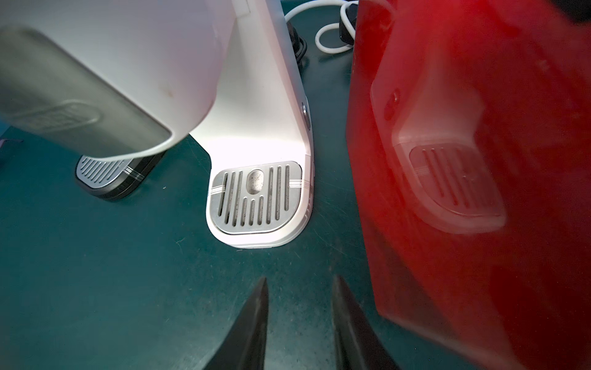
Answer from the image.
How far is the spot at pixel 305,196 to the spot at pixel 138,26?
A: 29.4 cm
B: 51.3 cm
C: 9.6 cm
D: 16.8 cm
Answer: D
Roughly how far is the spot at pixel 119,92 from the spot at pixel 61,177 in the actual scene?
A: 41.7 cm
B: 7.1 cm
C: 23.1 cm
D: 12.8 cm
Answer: A
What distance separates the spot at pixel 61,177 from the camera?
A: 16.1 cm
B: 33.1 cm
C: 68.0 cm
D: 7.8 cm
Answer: B
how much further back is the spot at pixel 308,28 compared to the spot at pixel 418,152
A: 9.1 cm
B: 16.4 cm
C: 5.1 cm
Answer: B
